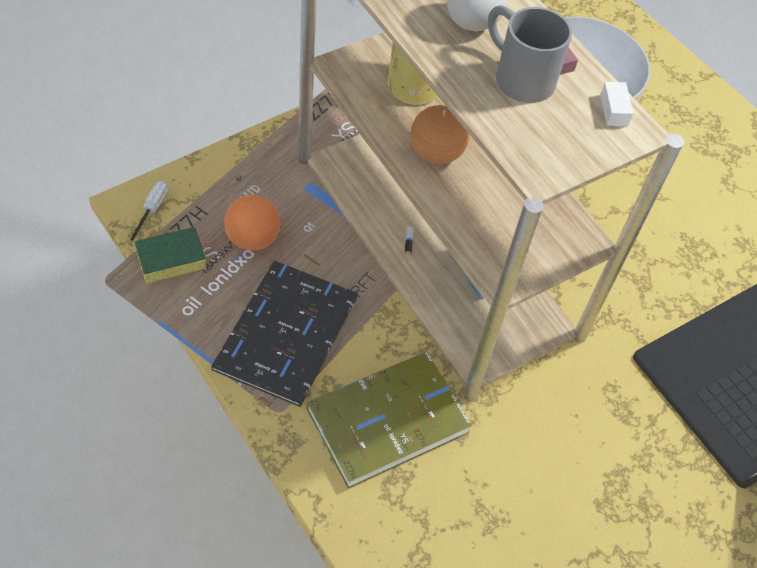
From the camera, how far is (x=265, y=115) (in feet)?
7.921

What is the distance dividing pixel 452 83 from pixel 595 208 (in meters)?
0.531

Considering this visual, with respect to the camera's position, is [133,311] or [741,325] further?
[133,311]

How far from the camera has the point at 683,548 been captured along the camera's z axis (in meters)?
1.236

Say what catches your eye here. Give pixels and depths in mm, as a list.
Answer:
- book [285, 333]: 1352 mm
- mug [525, 62]: 1024 mm

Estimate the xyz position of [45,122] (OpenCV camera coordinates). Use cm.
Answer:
(-79.3, -38.4, 234.6)

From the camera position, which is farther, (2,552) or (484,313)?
(2,552)

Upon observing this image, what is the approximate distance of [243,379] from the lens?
1307mm

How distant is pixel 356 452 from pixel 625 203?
1.997 ft

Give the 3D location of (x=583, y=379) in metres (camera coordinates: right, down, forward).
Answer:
(0.283, 0.132, 1.359)

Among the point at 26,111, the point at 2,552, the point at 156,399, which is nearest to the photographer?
the point at 2,552

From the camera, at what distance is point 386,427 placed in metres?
1.272

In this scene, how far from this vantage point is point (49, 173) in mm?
2263

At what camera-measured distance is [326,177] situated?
1.511 m

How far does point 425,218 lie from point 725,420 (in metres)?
0.496

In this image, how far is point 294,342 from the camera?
1.344m

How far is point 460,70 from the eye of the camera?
108.8 centimetres
